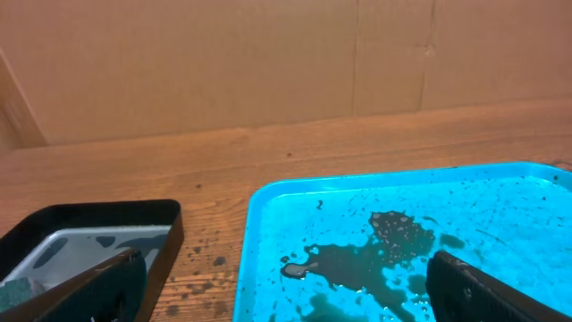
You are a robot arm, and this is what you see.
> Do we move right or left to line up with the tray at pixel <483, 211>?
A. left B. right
B
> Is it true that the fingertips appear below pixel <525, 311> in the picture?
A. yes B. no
B
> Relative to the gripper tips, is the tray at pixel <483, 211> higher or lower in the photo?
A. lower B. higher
B
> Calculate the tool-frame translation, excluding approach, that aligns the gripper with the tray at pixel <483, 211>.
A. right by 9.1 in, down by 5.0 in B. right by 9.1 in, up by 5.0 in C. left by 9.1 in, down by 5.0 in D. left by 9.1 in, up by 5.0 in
A
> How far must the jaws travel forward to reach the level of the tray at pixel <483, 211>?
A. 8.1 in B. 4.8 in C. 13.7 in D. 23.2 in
A
